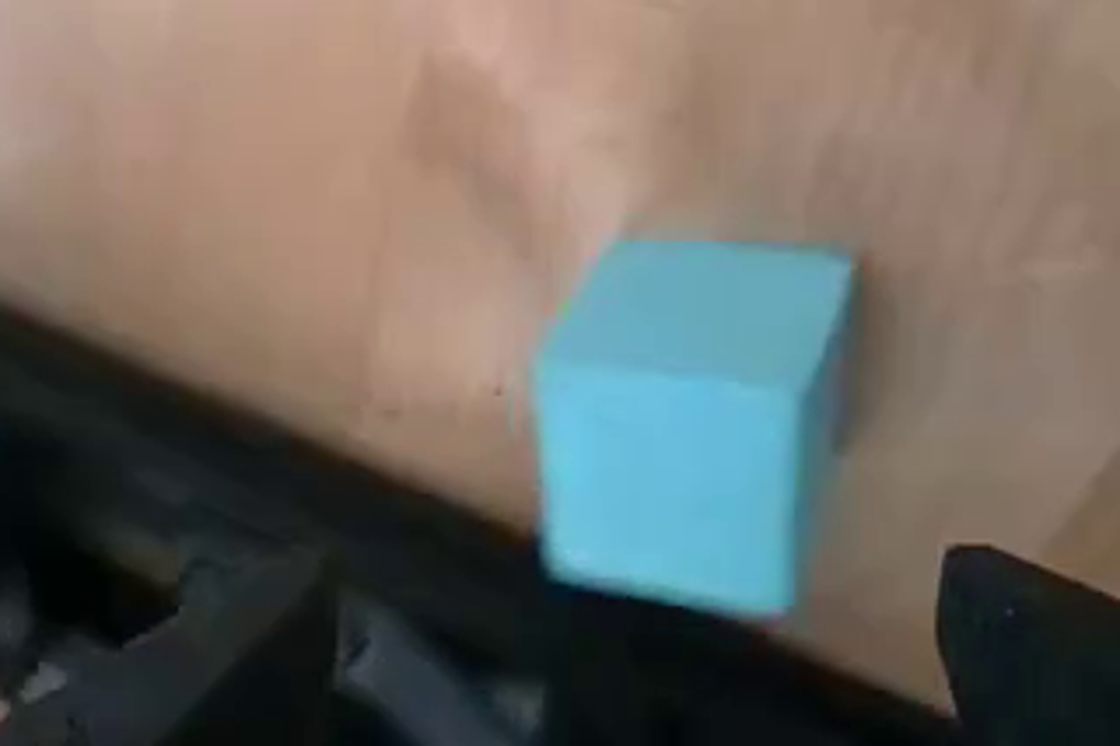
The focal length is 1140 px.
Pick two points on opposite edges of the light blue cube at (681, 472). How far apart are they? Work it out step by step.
Real size: about 4.2 cm
Endpoints: (670, 603), (702, 244)
Size in pixels = sqrt((702 - 670)^2 + (603 - 244)^2) = 360 px
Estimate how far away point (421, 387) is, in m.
0.17
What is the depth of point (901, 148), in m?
0.12
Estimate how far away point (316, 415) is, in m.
0.18
